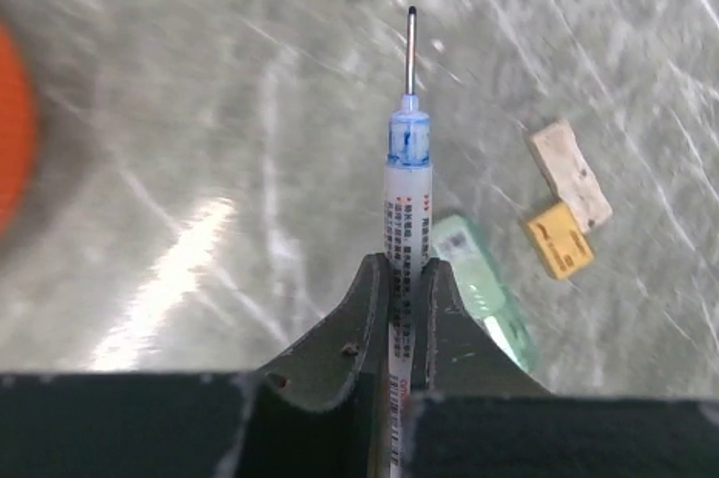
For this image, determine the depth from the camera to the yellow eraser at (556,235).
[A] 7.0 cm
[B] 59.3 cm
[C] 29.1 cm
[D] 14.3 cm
C

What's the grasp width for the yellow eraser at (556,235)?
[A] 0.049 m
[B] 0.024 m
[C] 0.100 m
B

